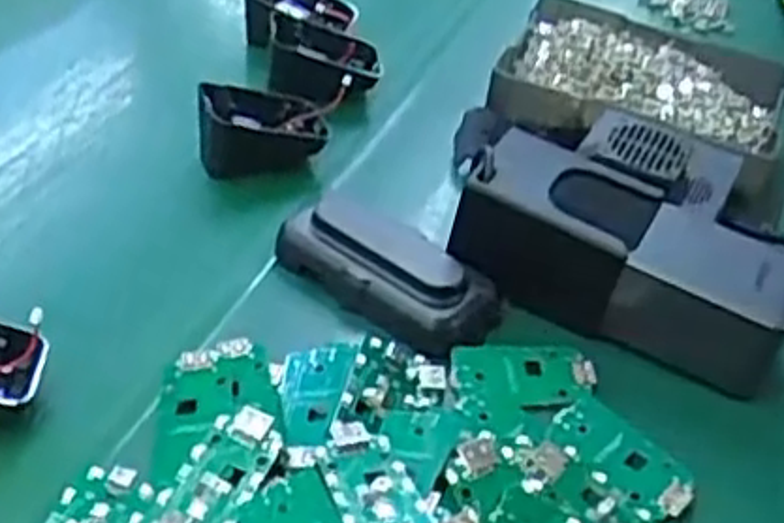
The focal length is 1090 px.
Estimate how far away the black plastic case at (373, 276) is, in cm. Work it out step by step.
Endpoints: (287, 217), (489, 334)
True size ≈ 10.9 cm
Size in pixels = √((489 - 287)² + (334 - 217)²) = 233 px
Distance = focal length · true size / size in pixels = 1090 · 10.9 / 233 = 51.0 cm
